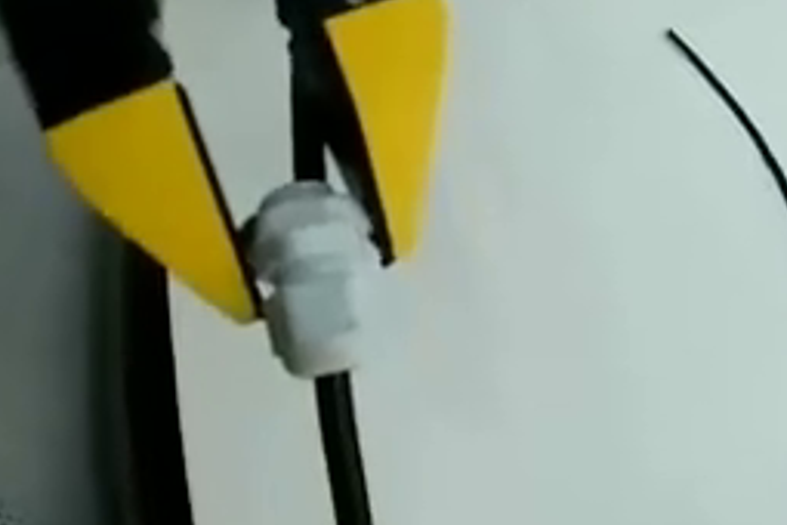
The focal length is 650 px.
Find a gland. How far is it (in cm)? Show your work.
Location: (307, 282)
Opposite edges: (299, 184), (337, 372)
Size in the image = √((337 - 299)² + (372 - 184)²) = 192 px
Physical size ≈ 3.3 cm
Distance = focal length · physical size / size in the image = 650 · 3.3 / 192 = 11.2 cm
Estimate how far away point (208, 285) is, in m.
0.10
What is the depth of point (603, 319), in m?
0.28
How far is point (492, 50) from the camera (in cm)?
35.3
